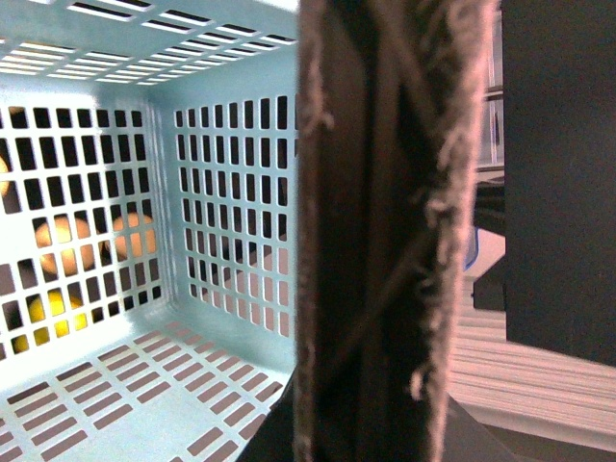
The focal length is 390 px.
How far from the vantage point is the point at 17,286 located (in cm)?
26.3

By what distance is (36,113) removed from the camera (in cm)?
25.7

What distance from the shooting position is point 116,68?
24.2 cm

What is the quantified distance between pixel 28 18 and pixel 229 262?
21.2 cm

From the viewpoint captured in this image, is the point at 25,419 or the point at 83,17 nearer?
the point at 83,17

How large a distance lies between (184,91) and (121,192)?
97 millimetres

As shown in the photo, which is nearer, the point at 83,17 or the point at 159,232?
the point at 83,17

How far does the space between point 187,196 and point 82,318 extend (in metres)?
0.129

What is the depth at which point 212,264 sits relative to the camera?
33.9 cm

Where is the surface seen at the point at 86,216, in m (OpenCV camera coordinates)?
(-0.171, -0.016, 0.293)

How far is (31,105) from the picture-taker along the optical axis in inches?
9.92

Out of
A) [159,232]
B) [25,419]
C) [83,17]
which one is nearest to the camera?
[83,17]

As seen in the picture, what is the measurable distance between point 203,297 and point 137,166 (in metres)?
0.129

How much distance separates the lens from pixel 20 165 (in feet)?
0.831

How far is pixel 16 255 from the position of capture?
258mm

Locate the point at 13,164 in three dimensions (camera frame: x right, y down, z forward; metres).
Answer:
(-0.191, -0.047, 0.247)

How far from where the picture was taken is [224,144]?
0.965ft

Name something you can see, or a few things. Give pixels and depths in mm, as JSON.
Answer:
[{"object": "yellow fruit", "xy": [53, 303], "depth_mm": 284}]
